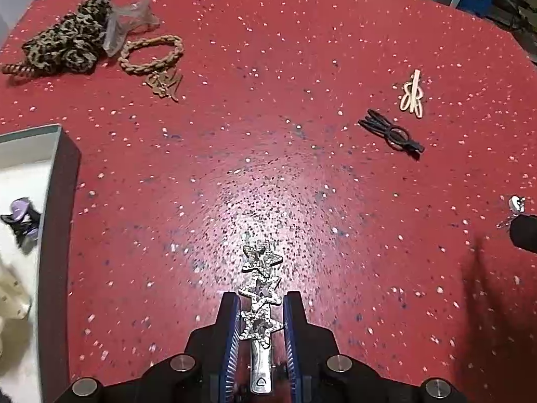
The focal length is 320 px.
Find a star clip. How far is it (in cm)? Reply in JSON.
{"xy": [263, 259], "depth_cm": 13.2}
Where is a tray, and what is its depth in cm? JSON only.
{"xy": [26, 167], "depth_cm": 19.6}
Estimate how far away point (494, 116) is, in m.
0.26
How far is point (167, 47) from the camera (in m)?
0.25
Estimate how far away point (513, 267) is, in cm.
19.6
